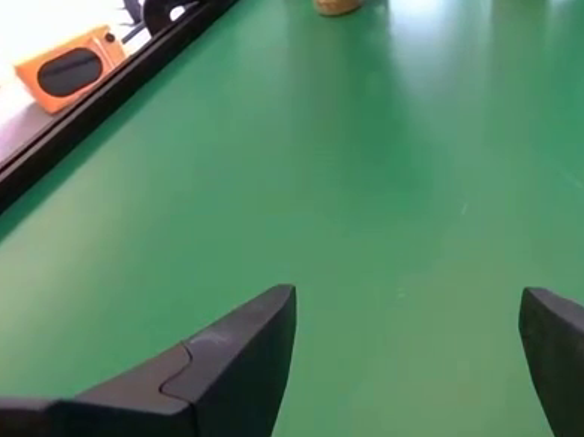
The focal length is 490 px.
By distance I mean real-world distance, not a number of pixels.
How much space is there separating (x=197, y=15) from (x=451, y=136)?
1.007 feet

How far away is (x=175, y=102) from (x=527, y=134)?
27.0 centimetres

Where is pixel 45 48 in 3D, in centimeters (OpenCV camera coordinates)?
(-103.5, -72.5, 224.2)

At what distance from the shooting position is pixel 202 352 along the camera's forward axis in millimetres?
74

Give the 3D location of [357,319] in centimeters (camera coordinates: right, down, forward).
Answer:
(3.0, 4.6, 21.9)

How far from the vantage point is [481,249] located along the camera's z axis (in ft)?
0.740

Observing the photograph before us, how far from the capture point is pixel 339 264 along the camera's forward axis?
0.801 feet

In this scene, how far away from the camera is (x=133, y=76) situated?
431 mm

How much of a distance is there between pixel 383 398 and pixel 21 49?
256.7 centimetres

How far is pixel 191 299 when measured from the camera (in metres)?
0.255

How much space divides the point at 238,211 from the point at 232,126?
0.092 metres

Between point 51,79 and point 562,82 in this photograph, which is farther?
point 51,79

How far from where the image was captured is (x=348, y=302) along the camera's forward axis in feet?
0.745

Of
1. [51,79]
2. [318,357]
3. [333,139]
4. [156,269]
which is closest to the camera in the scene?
[318,357]

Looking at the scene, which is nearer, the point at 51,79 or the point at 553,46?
the point at 553,46

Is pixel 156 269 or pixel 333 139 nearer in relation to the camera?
pixel 156 269

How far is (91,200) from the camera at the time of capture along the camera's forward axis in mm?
338

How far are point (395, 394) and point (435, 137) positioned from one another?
0.166 metres

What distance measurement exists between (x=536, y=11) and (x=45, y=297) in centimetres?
40.1

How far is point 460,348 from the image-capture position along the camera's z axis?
195mm

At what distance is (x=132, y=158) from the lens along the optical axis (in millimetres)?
361

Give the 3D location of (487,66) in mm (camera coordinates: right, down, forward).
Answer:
(141, -110, 332)

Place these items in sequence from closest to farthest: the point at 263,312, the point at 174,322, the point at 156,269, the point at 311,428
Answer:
the point at 263,312 < the point at 311,428 < the point at 174,322 < the point at 156,269
